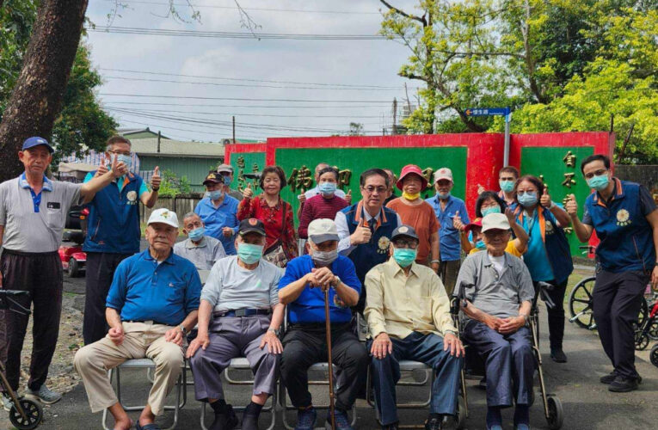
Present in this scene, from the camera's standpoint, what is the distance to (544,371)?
596 cm

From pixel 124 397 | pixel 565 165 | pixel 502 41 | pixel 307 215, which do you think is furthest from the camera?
pixel 502 41

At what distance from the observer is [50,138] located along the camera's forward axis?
253 inches

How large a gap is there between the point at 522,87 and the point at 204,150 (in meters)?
31.6

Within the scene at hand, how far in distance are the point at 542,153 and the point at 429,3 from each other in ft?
43.0

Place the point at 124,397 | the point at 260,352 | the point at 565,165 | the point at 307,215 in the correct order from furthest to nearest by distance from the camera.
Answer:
the point at 565,165, the point at 307,215, the point at 124,397, the point at 260,352

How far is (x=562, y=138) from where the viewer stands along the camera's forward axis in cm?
1334

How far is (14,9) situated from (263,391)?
7.26 meters

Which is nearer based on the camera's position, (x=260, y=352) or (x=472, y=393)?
(x=260, y=352)

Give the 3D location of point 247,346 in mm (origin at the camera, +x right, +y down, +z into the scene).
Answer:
(-597, 959, 4516)

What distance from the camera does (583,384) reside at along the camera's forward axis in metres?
5.59

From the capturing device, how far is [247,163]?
21.8m

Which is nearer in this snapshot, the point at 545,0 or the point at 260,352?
the point at 260,352

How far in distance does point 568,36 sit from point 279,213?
2304cm

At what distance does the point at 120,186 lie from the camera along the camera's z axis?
530 cm

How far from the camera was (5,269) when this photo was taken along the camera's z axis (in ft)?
15.3

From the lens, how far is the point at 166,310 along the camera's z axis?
14.9 feet

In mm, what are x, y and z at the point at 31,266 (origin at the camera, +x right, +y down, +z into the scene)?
(-2235, 384, 4641)

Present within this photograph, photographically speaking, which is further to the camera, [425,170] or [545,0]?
[545,0]

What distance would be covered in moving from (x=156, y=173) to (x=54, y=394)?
77.0 inches

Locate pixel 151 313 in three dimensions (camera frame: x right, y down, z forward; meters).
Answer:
(-1.29, 0.72, 4.50)

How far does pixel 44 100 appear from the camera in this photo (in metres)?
5.99

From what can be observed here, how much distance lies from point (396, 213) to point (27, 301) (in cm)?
305
